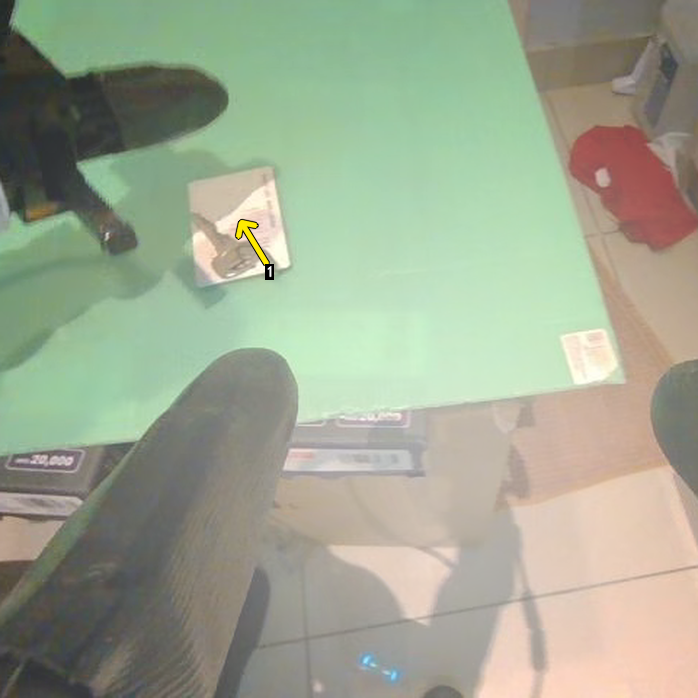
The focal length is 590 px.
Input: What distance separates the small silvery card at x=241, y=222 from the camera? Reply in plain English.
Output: Looks like 33.3 cm.
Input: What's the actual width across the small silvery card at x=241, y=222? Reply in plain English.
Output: Something like 5.1 cm.
